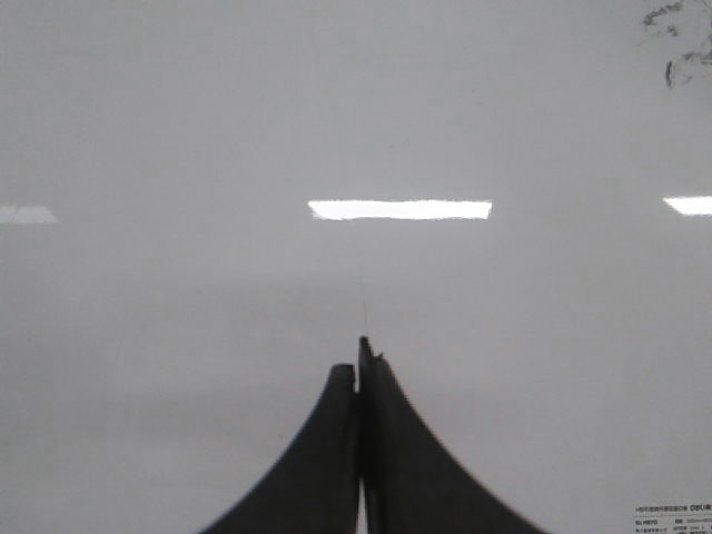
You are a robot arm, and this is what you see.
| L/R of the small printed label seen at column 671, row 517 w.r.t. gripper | right |
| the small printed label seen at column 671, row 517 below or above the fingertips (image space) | below |
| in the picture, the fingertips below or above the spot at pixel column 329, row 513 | above |
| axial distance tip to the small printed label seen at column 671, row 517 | 0.142 m |
